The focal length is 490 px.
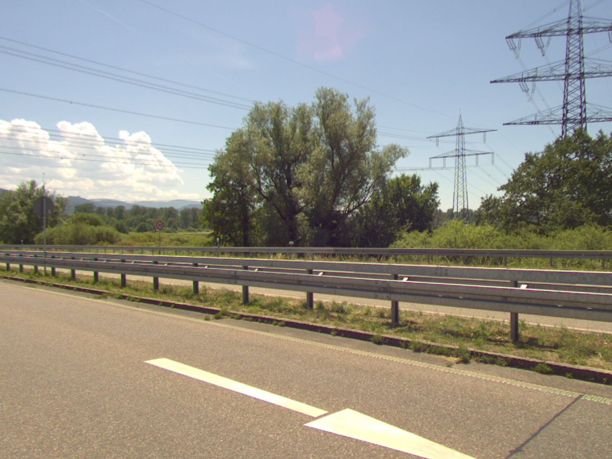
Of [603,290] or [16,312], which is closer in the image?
[603,290]

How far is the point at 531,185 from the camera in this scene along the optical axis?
140ft

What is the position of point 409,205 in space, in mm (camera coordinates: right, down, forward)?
(11527, -2616, 53448)

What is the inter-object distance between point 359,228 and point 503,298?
3596 cm

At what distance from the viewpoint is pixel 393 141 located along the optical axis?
44.5m

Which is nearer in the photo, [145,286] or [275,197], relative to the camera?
[145,286]

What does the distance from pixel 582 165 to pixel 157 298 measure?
39.5 metres

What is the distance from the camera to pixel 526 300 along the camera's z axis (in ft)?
19.1

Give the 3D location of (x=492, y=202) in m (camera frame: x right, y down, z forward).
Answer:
(17.82, -2.51, 45.14)

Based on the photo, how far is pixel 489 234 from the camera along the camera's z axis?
35667mm

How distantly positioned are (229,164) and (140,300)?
31785 mm

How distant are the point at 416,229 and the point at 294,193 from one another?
14185 mm

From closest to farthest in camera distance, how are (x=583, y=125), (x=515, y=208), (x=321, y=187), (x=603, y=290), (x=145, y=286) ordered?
1. (x=603, y=290)
2. (x=145, y=286)
3. (x=321, y=187)
4. (x=583, y=125)
5. (x=515, y=208)

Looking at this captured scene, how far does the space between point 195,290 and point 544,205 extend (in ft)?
142

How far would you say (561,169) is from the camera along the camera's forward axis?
132 feet

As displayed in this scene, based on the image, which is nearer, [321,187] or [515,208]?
[321,187]

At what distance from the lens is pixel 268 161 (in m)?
43.3

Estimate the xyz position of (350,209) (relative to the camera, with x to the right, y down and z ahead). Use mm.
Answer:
(4224, -1835, 46369)

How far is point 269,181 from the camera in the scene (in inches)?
1741

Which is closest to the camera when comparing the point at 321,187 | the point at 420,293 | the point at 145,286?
the point at 420,293

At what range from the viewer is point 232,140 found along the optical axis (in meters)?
42.3

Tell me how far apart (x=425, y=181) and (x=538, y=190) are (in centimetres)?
1564

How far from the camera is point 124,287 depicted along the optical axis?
503 inches
